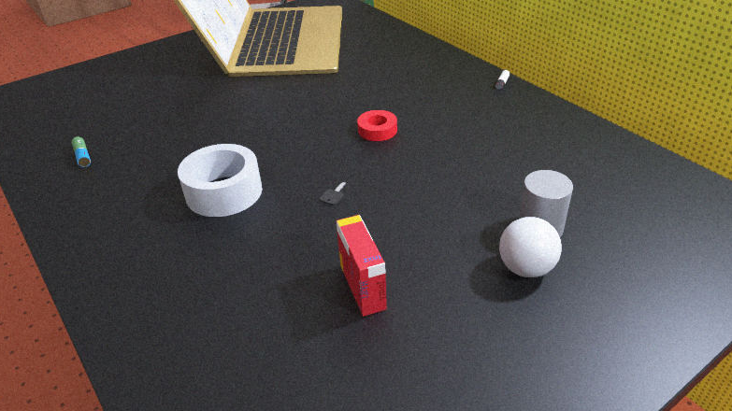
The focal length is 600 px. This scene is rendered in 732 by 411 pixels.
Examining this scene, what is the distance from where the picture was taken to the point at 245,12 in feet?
4.362

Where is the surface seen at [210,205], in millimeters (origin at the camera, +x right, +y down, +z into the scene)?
(-209, 1, 821)

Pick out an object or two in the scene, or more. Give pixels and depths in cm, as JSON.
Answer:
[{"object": "box", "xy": [362, 264], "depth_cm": 64.2}, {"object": "cylinder", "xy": [547, 198], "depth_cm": 71.9}, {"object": "ball", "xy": [530, 247], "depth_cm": 67.3}, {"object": "laptop", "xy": [257, 30], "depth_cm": 128.1}]

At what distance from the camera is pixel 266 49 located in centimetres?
120.6

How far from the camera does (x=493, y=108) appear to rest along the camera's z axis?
102.2 centimetres

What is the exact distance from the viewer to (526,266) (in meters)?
0.680

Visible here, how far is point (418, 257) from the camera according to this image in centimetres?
75.4

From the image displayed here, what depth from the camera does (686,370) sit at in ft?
1.994

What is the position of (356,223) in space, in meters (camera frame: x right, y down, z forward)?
(-0.011, 0.021, 0.694)

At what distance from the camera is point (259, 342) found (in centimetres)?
66.3

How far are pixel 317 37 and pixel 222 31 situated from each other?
19.0 centimetres

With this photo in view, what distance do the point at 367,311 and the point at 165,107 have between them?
0.601m

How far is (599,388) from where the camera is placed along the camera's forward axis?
59.7 cm

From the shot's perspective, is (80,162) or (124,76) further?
(124,76)

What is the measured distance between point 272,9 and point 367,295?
912mm

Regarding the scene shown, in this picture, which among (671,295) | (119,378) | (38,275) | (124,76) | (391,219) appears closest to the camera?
(119,378)

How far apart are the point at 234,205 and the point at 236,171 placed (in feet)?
0.273

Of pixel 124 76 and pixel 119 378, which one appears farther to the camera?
pixel 124 76
